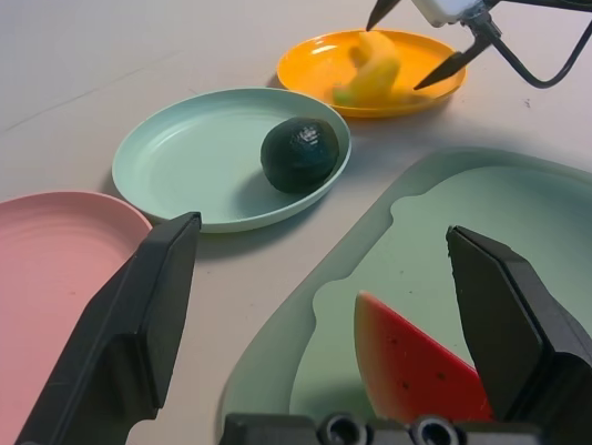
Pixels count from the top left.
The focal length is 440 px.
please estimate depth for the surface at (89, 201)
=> 331 millimeters.
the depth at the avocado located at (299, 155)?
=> 319 millimeters, roughly.
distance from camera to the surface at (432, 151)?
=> Its depth is about 382 millimeters.
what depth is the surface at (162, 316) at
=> I'd say 90 millimeters.
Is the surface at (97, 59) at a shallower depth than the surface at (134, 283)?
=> no
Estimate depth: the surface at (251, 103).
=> About 432 millimeters.
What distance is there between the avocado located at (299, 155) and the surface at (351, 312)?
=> Roughly 119 millimeters in a straight line.
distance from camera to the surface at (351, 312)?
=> The surface at (351, 312) sits about 268 millimeters away.
